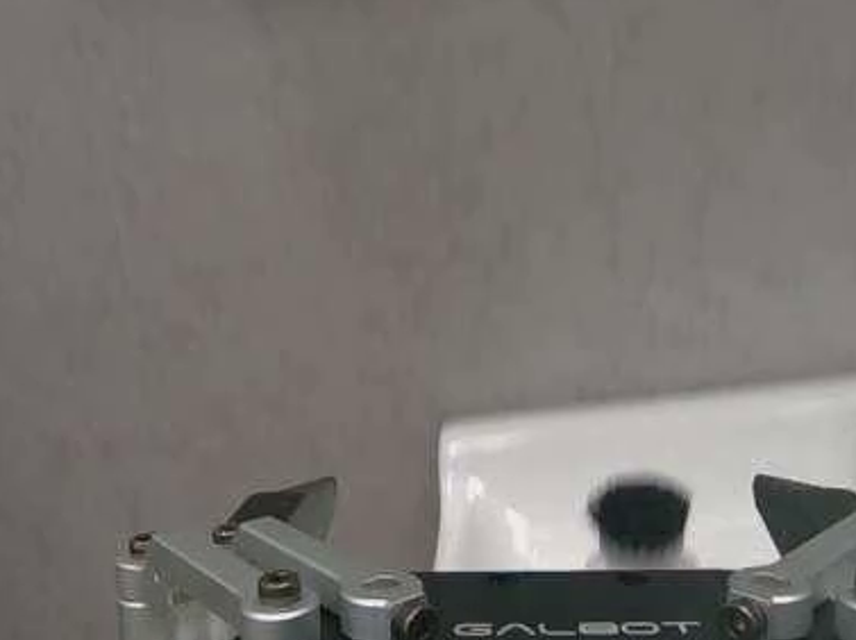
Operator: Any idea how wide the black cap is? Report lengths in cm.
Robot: around 3.0 centimeters
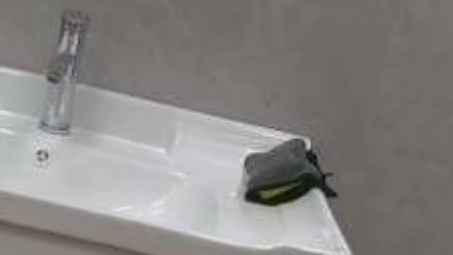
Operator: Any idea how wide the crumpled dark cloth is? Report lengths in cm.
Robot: around 11.1 centimeters
